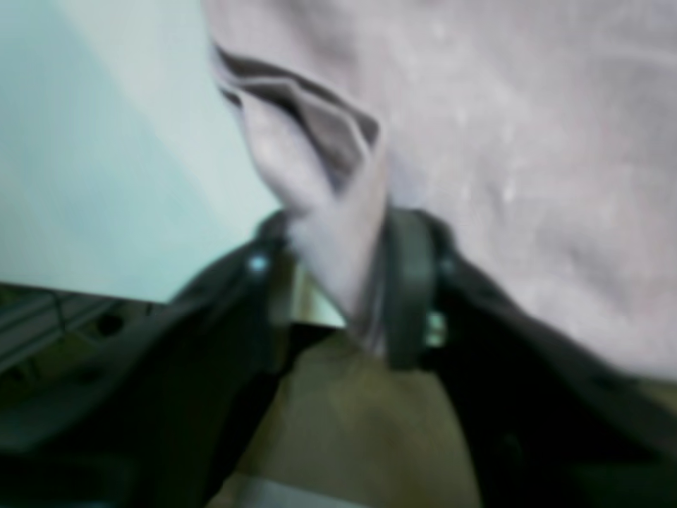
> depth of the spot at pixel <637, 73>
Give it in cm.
roughly 10.3 centimetres
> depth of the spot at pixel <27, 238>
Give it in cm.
roughly 17.5 centimetres
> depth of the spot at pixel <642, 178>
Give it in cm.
roughly 11.1 centimetres
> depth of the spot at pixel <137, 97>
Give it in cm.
roughly 13.9 centimetres
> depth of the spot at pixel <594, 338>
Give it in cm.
roughly 12.3 centimetres
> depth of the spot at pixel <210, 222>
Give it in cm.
roughly 14.6 centimetres
